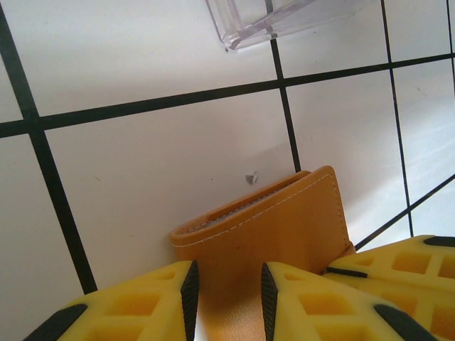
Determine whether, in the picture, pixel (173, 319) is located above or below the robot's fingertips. In the picture, pixel (173, 319) is below the robot's fingertips.
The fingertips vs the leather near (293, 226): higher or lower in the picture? The fingertips are lower in the picture.
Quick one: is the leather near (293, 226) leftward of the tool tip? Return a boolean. false
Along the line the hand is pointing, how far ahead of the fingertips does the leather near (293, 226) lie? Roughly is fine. The leather near (293, 226): 2 centimeters.
